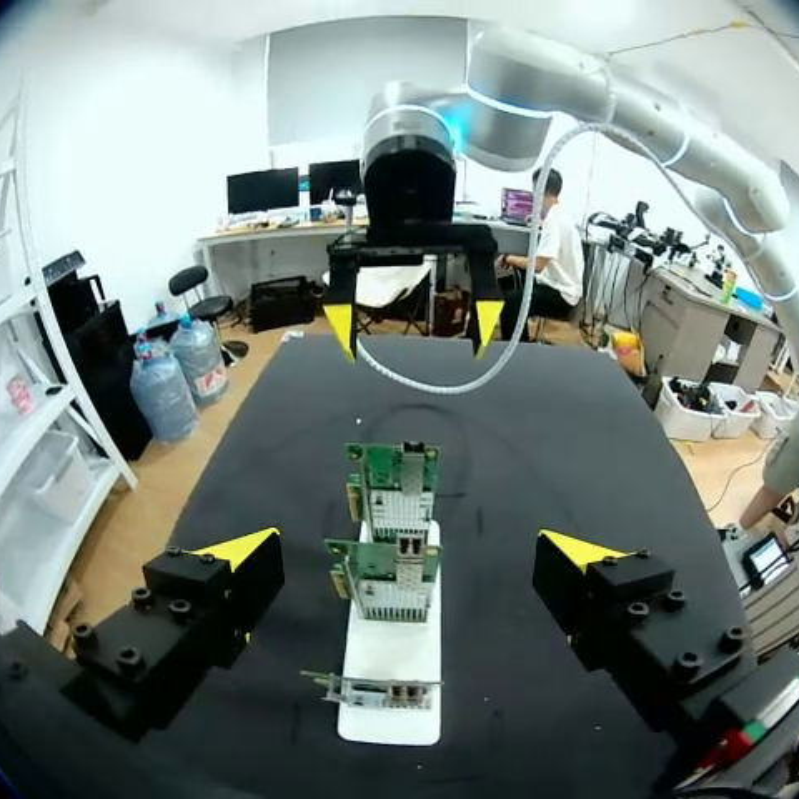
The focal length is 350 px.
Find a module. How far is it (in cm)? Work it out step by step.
Position in the image: (393, 483)
Edges: (348, 492), (433, 492)
Apparent span = 433 - 348 = 85 px
Physical span ~ 6.6 cm
Depth = focal length * physical span / apparent span = 350 * 6.6 / 85 = 27.2 cm
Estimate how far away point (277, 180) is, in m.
2.244
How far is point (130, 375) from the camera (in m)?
1.276
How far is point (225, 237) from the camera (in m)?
2.052
